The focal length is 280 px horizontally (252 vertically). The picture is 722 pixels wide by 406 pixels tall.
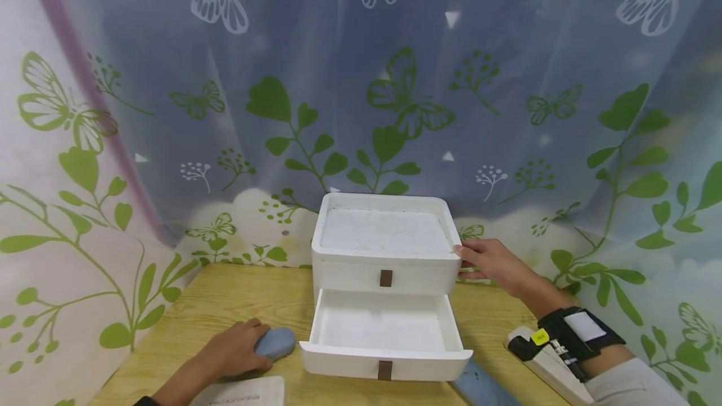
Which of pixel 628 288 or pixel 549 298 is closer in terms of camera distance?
pixel 549 298

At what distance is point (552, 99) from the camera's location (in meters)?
0.464

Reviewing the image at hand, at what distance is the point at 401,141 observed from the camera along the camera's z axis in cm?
55.2

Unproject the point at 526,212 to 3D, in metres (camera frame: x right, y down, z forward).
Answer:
(0.352, 0.023, 0.604)

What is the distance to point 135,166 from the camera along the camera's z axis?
548mm

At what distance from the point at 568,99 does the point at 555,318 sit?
0.378m

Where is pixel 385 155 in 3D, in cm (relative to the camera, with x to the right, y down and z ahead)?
(5.0, -10.7, 57.4)

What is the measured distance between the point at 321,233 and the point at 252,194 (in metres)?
0.214

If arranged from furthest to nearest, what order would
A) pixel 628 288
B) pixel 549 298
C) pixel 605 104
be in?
pixel 628 288, pixel 605 104, pixel 549 298

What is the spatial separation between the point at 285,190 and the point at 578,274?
690mm

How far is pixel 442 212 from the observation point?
0.609 meters

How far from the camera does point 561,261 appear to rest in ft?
2.265

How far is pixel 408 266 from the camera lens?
0.494m

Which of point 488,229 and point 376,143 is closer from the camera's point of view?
point 376,143

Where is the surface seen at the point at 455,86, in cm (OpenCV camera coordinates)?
(15.9, -21.9, 47.8)

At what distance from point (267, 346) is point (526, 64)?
2.289 feet

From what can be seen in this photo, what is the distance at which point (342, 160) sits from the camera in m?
0.579

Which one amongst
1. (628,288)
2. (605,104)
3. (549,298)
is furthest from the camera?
(628,288)

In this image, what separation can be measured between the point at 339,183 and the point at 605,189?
529 millimetres

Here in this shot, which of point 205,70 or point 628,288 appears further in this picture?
point 628,288

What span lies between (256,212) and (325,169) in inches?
8.39

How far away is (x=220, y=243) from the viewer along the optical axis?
0.750m

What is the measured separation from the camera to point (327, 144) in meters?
0.552
